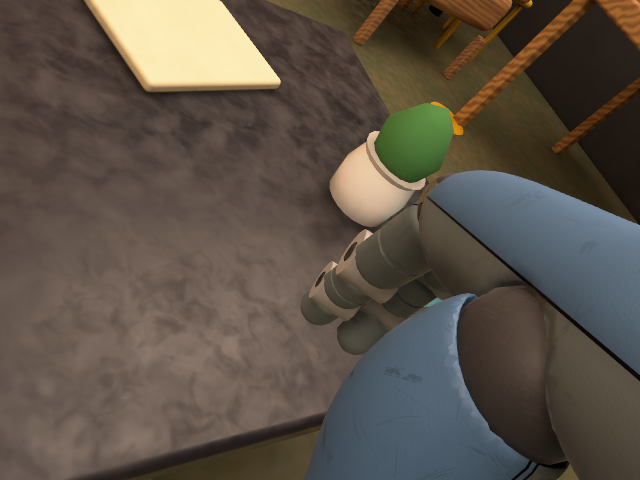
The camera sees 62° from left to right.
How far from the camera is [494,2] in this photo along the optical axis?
2.626 metres

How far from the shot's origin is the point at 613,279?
0.319ft

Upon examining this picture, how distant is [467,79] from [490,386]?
3420 mm

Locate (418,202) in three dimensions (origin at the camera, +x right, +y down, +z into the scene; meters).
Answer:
(0.038, -0.014, 0.206)

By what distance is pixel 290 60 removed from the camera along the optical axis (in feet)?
3.343

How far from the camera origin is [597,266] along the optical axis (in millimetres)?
103

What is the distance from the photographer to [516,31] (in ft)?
14.255

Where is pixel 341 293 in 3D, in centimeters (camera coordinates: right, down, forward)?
(1.1, 2.7, 27.6)

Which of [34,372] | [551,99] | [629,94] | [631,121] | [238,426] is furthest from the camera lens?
[551,99]

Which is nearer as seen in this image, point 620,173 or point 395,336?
point 395,336

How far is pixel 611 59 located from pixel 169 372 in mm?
4207

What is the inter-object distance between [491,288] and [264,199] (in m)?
0.624

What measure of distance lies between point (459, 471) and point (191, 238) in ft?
1.785

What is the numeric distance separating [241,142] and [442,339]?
70.1cm

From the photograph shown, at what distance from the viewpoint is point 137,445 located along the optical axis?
0.456m

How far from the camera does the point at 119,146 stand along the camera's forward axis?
639 millimetres

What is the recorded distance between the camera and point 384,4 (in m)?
2.398

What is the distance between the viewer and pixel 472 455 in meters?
0.109

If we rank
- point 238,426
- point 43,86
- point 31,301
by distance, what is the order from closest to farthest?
point 31,301
point 238,426
point 43,86

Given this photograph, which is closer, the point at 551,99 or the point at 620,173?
the point at 620,173

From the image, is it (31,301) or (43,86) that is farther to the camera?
(43,86)

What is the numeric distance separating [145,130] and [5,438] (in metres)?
0.400

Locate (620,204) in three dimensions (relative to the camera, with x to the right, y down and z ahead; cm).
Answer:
(205.6, -24.3, 367.4)
